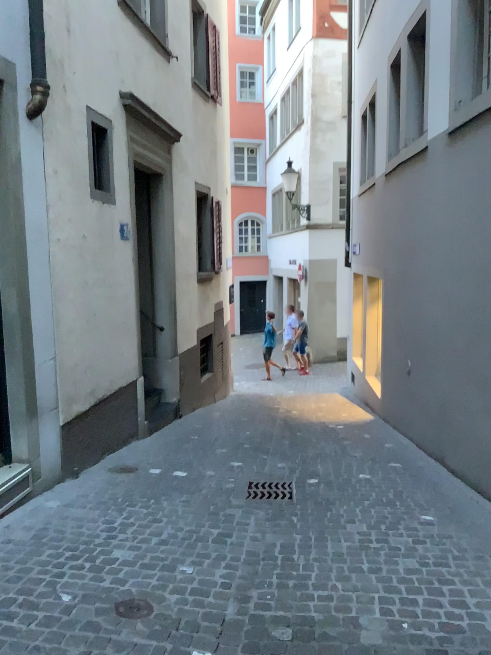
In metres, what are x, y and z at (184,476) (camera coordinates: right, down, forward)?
(-0.49, 1.28, 4.47)

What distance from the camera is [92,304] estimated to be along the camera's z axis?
491 cm

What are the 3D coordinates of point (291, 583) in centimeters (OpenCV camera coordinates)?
(24, 132, 274)

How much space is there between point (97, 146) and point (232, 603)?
4.01m

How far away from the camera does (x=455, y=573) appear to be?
9.29 ft

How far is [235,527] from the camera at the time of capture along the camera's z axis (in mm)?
3467

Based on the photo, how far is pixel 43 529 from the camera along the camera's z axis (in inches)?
130

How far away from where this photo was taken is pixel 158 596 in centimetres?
259

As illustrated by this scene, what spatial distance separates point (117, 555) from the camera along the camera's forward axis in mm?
2996

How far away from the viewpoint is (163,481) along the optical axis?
14.1 ft

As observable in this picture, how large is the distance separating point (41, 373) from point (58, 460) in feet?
2.60

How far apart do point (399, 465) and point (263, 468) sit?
1204 millimetres

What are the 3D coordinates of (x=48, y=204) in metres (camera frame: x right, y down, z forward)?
(-1.42, -0.84, 3.97)

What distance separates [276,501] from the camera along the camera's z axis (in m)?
3.96

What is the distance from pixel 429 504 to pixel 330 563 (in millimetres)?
1269

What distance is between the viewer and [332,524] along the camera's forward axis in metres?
3.51

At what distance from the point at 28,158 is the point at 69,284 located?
1.07m

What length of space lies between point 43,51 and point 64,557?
3.23m
